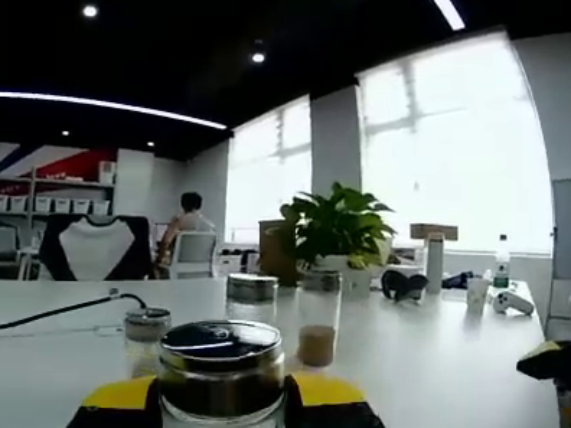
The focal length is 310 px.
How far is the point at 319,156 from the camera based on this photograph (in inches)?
125.06

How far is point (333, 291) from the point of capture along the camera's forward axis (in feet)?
1.222

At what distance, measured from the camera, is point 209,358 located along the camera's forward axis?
81 mm

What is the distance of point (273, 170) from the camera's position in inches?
148.98

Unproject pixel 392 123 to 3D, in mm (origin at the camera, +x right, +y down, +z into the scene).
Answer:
(1008, -835, 2586)

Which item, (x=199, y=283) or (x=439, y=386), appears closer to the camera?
(x=439, y=386)

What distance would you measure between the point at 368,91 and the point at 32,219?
478.4 cm

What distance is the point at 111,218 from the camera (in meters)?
1.080

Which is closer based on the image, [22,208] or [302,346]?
[302,346]

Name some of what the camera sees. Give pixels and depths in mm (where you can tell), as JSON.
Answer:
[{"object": "black cable", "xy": [3, 326]}, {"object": "clear glass seasoning bottle", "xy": [219, 359]}, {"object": "potted plant", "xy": [338, 226], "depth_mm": 963}]

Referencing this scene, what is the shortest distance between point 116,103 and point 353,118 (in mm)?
2763

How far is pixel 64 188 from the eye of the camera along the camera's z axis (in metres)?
3.866

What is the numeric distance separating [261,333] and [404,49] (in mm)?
3075

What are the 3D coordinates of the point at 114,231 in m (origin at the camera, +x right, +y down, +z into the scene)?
(-0.667, 0.058, 1.054)

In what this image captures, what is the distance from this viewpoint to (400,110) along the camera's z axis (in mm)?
2537

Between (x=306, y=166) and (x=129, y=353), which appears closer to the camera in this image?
(x=129, y=353)

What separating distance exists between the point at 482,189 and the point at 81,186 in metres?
5.188

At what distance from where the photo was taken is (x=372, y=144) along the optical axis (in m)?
2.749
